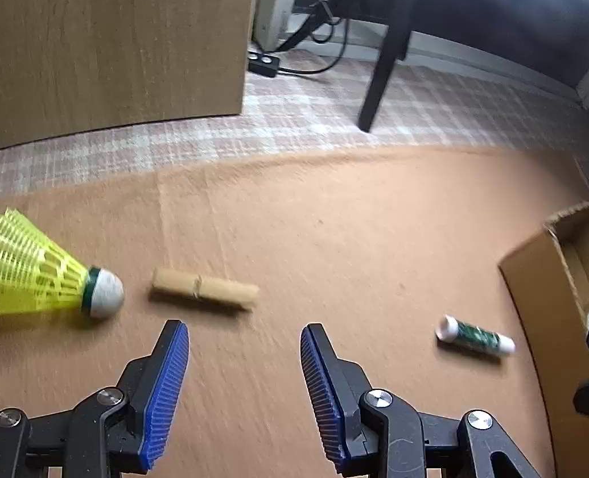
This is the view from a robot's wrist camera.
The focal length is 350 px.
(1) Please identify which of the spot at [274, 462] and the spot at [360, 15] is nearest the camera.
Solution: Of the spot at [274, 462] and the spot at [360, 15], nearest the camera position is the spot at [274, 462].
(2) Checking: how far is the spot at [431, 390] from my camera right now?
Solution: The distance from the camera to the spot at [431, 390] is 20.6cm.
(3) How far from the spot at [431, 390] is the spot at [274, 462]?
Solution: The actual distance between the spot at [274, 462] and the spot at [431, 390] is close to 11.2cm.
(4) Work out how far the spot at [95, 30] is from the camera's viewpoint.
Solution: The spot at [95, 30] lies at roughly 17.8cm from the camera.
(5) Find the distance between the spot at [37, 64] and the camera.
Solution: The range from the camera to the spot at [37, 64] is 17.5cm.
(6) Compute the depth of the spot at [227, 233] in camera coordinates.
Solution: Seen from the camera, the spot at [227, 233] lies at a depth of 22.2cm.
